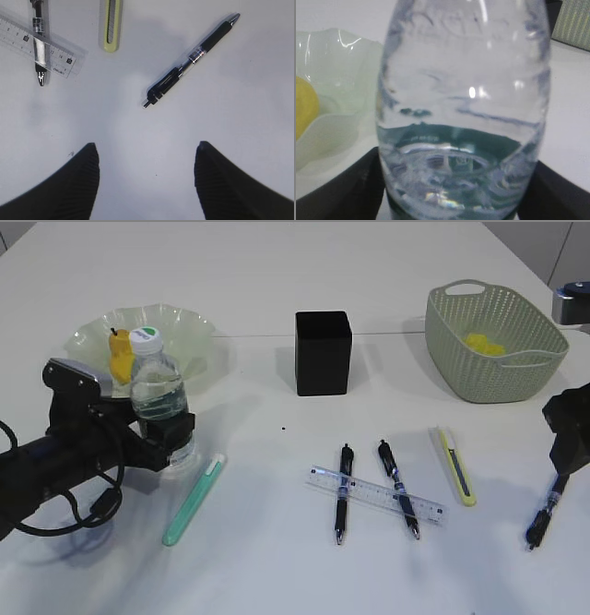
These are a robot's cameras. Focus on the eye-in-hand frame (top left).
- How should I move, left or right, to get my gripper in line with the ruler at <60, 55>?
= left
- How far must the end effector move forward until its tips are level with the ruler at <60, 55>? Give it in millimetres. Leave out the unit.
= 147
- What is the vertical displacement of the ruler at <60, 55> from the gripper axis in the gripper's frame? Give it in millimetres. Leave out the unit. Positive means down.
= -17
